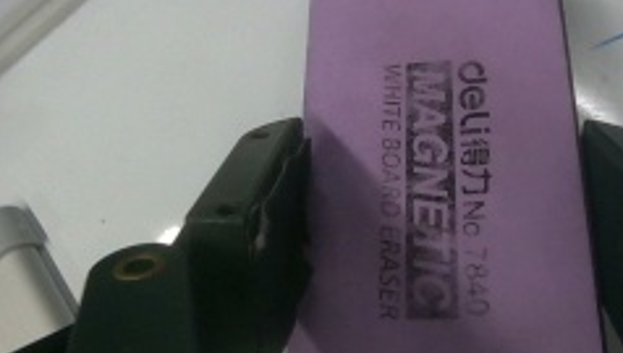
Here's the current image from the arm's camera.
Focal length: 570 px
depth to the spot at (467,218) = 8 cm.
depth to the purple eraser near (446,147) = 8 cm.
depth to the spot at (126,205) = 16 cm.
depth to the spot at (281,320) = 8 cm.
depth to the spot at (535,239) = 8 cm.
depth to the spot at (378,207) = 9 cm.
